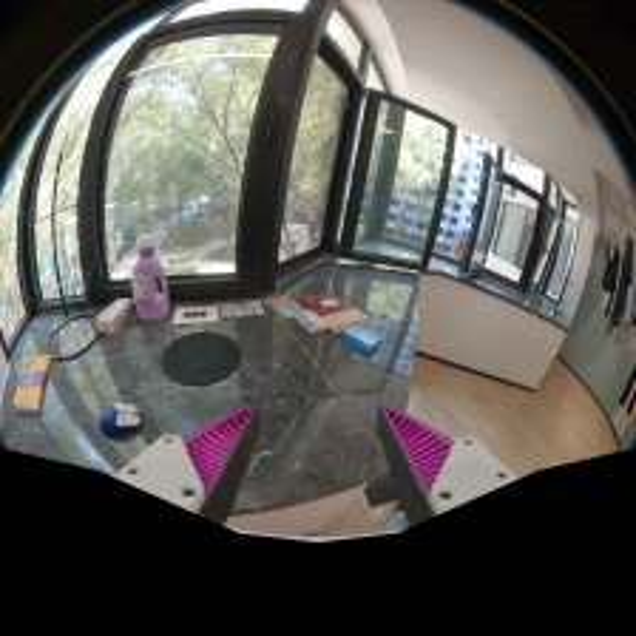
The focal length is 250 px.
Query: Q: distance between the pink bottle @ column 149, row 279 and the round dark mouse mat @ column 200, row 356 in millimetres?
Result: 296 millimeters
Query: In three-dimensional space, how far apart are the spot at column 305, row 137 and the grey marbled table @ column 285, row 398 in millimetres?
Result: 1003 millimeters
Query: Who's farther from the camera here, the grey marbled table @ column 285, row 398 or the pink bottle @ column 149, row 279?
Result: The pink bottle
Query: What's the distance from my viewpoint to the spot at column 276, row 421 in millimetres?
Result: 467 millimeters
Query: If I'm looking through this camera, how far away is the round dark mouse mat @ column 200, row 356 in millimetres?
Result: 590 millimeters
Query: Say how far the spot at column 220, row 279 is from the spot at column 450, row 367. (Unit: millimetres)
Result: 2181 millimeters
